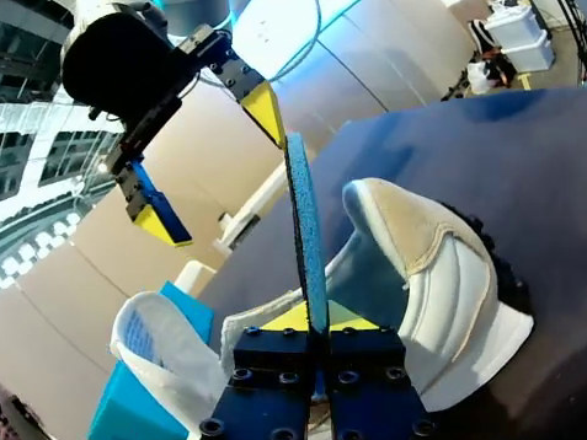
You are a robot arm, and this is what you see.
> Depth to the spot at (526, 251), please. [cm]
11.9 centimeters.
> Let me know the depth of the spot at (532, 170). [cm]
14.3 centimeters.
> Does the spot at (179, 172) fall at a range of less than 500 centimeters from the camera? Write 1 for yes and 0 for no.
1
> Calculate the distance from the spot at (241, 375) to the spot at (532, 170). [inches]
9.4 inches.
